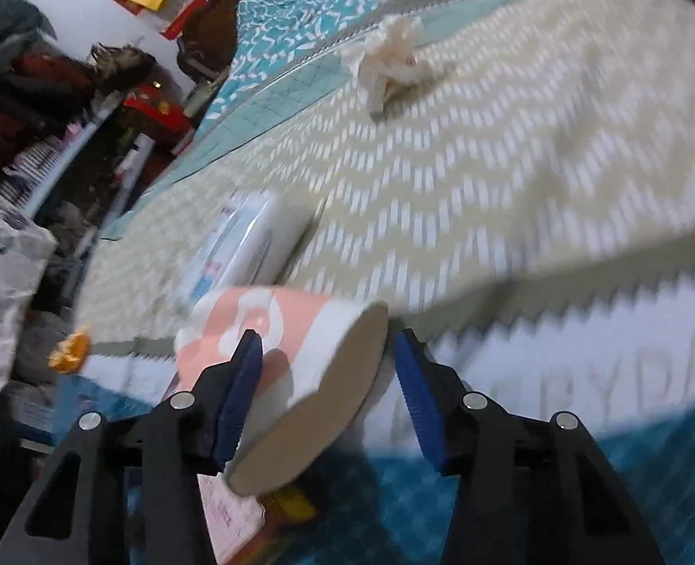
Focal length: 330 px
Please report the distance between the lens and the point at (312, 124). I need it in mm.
282 millimetres.
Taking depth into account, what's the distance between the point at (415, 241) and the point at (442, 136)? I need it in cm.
7.5 centimetres.
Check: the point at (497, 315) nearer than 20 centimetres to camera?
Yes.
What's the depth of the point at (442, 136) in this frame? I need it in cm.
17.6 centimetres.
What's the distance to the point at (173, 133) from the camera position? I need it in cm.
160.9 centimetres.
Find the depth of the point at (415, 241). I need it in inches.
6.1 inches.
